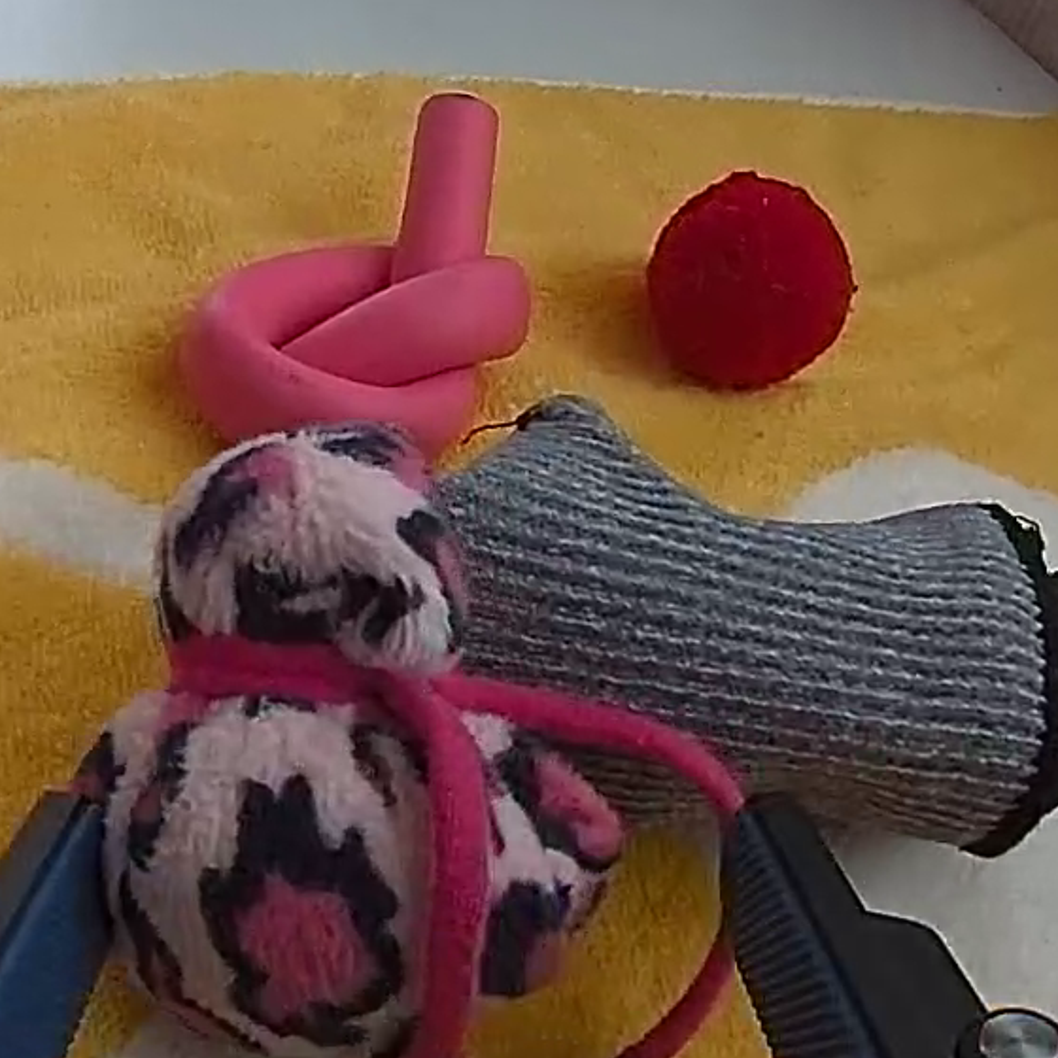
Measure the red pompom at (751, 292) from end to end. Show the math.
True size ≈ 3.8 cm
Edges: (693, 199), (800, 369)
Size in the image = √((800 − 693)² + (369 − 199)²) = 201 px
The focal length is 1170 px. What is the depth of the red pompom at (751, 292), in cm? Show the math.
Depth = focal length × true size ÷ size in the image = 1170 × 3.8 ÷ 201 = 22.1 cm
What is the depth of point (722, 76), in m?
0.327
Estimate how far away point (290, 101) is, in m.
0.256
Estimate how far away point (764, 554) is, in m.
0.136
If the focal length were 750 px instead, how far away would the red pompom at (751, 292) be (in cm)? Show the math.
Depth = focal length × true size ÷ size in the image = 750 × 3.8 ÷ 201 = 14.2 cm
